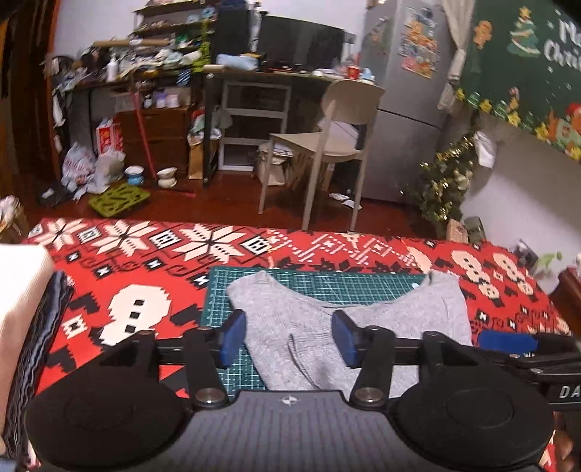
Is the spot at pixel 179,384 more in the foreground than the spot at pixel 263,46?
Yes
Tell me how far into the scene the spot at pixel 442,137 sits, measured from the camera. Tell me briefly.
Looks like 144 cm.
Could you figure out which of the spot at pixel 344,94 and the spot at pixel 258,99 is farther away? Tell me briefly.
The spot at pixel 258,99, it's more distant.
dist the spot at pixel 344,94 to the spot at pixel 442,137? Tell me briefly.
About 99 cm.
